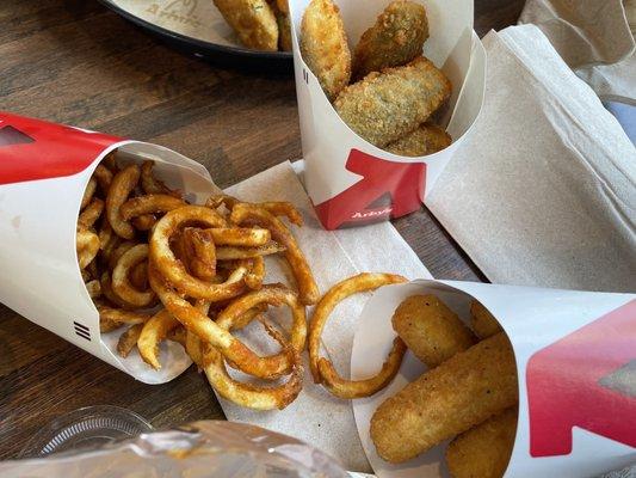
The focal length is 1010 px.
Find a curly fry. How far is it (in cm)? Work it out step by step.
Pixel: (210, 329)
Opposite edges: (148, 276), (272, 377)
Apparent size = √((272 - 148)² + (377 - 276)²) = 160 px
True size ≈ 7.0 cm
Depth = focal length · true size / apparent size = 1010 · 7.0 / 160 = 44.2 cm
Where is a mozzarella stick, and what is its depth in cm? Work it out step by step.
Pixel: (446, 400)
Opposite edges: (376, 446), (513, 357)
Apparent size = √((513 - 376)² + (446 - 357)²) = 163 px
True size ≈ 7.0 cm
Depth = focal length · true size / apparent size = 1010 · 7.0 / 163 = 43.4 cm
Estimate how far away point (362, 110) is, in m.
0.48
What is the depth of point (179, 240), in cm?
47.3
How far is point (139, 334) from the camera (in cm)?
46.1
